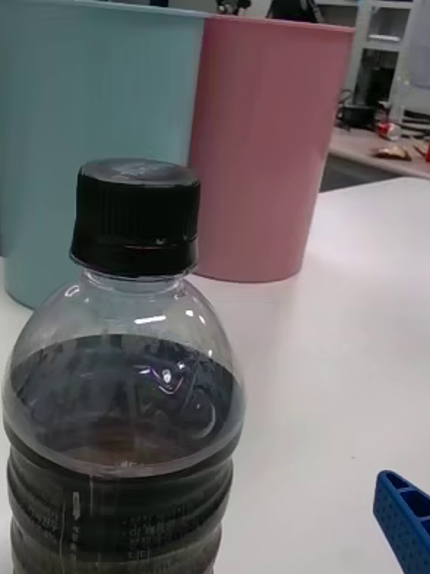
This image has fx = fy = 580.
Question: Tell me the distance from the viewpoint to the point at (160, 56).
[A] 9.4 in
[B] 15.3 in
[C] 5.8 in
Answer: [B] 15.3 in

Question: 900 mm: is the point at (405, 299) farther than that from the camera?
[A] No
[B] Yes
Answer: [A] No

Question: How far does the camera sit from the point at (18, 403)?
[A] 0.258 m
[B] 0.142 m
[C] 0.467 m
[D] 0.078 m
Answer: [B] 0.142 m

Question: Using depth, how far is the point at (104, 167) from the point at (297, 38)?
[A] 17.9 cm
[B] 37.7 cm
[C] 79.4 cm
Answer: [B] 37.7 cm

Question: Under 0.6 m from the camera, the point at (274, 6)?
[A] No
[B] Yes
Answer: [A] No

